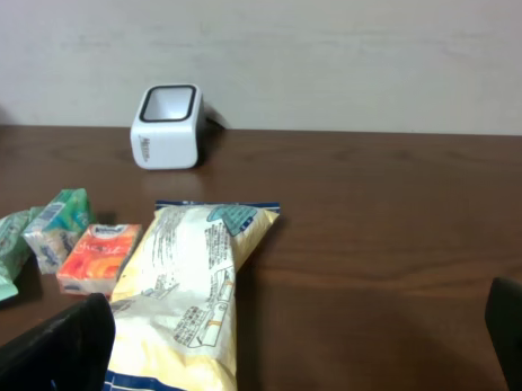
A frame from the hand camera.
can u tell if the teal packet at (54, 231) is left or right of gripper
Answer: Left
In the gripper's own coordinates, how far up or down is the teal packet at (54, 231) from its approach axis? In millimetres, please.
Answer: Down by 99 millimetres
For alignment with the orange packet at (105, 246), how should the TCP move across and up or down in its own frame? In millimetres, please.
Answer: Left by 169 millimetres, down by 115 millimetres
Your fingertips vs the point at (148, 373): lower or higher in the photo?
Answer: Higher
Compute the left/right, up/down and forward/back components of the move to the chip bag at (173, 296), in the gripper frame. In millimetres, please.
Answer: Left by 85 millimetres, down by 110 millimetres, forward by 133 millimetres
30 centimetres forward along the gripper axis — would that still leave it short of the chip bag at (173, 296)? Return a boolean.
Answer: False
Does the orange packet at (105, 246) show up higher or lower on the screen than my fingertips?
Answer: Higher
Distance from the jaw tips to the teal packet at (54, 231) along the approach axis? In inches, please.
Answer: 8.0 inches
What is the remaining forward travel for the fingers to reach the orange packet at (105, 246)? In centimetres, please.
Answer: 20.4 centimetres
